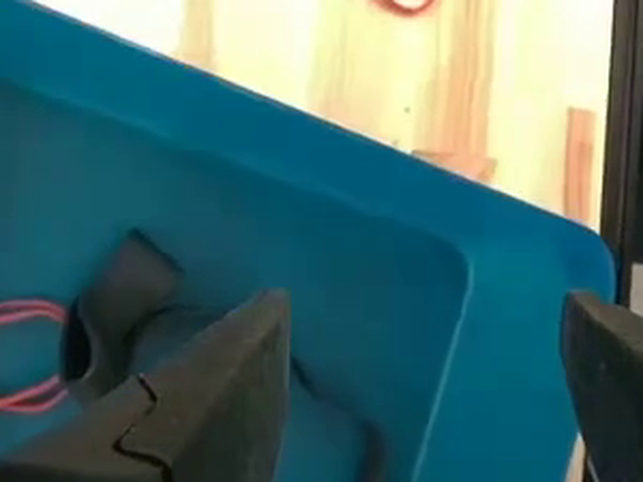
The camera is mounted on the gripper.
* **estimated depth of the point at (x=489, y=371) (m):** 0.250
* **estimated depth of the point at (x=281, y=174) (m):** 0.240
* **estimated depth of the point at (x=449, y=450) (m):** 0.257
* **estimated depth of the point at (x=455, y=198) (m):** 0.213
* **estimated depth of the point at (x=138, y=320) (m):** 0.216
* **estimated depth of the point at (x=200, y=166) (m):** 0.231
